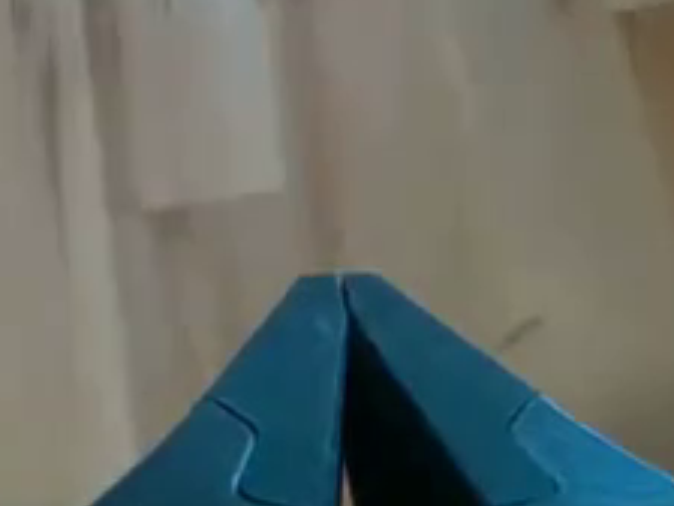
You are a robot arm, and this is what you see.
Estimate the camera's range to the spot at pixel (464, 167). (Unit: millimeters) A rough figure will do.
The camera is 236 millimeters from the spot at pixel (464, 167).
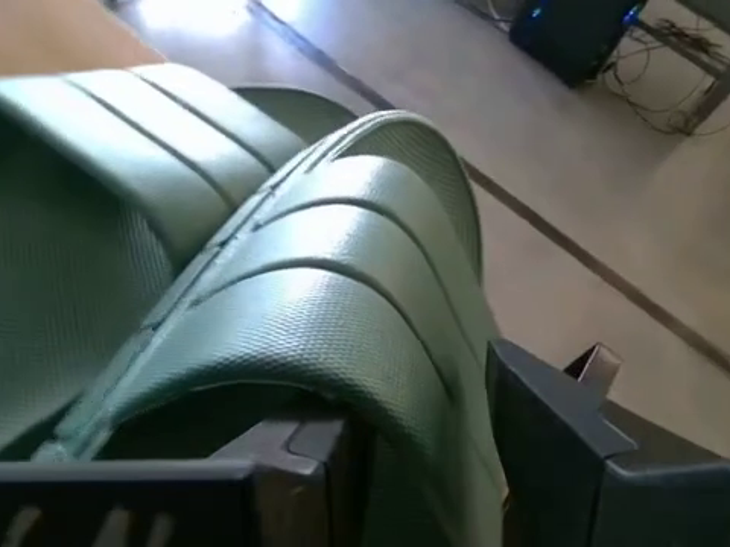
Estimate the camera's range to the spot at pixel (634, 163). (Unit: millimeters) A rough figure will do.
The camera is 2141 millimeters from the spot at pixel (634, 163).
